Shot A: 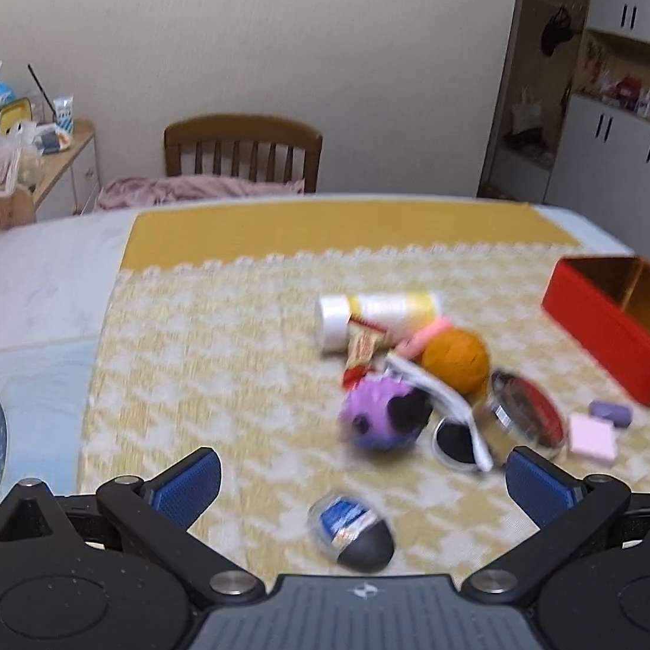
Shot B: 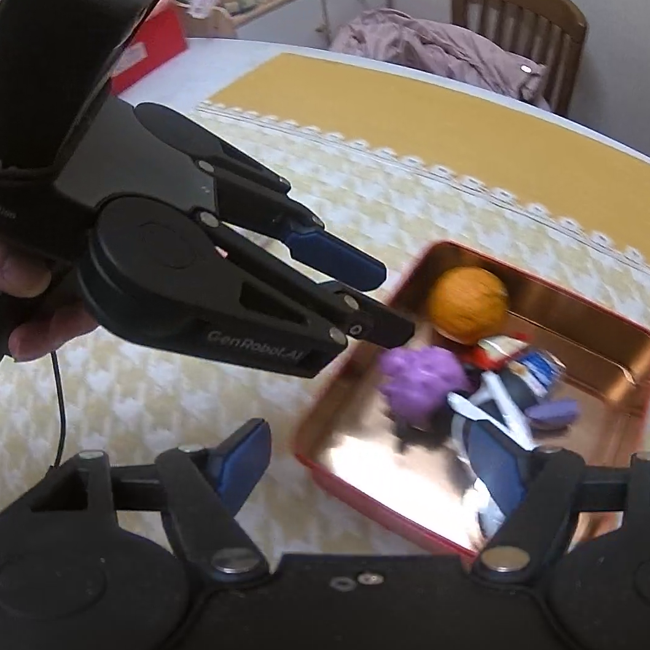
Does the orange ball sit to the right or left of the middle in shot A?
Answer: Right
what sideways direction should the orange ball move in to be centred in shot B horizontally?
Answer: Left
